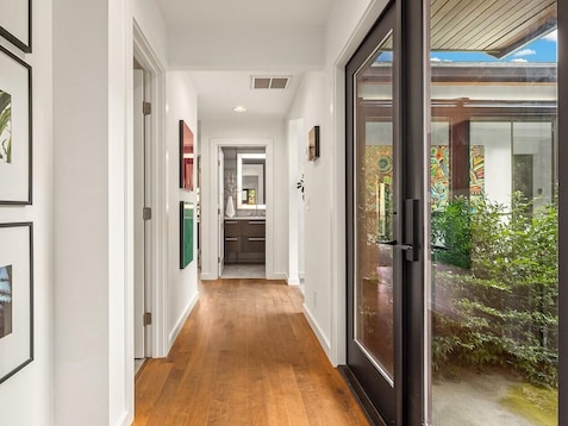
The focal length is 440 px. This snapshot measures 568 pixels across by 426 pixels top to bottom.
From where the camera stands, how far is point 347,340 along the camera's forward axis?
300 centimetres

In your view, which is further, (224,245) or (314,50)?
(224,245)

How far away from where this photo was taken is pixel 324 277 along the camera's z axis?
11.2ft

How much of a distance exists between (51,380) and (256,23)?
2.70 m

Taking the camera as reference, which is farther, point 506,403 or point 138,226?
point 138,226

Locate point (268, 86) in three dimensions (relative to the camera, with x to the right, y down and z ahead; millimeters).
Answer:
(-178, -1377, 4867)

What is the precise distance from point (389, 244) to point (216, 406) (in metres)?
1.26

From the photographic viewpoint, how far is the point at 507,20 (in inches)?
49.9

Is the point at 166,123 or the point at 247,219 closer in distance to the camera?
the point at 166,123

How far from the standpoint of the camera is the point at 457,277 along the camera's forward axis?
1.50 metres

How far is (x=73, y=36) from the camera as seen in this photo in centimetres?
178

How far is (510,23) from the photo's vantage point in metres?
1.25

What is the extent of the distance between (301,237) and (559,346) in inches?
230

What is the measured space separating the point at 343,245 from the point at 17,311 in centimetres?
204

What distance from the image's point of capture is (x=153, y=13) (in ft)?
9.04

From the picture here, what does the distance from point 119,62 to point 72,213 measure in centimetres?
73

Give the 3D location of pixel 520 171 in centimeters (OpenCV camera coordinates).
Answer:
(60, -10, 117)

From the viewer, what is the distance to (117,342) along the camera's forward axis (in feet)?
6.26

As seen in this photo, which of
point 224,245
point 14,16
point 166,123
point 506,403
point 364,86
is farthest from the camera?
point 224,245

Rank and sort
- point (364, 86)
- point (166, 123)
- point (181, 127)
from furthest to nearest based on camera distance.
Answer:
1. point (181, 127)
2. point (166, 123)
3. point (364, 86)

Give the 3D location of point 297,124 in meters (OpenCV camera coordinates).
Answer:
(0.17, -1.23, 6.24)

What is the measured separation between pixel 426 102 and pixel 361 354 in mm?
1548

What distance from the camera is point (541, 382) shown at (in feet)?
3.58
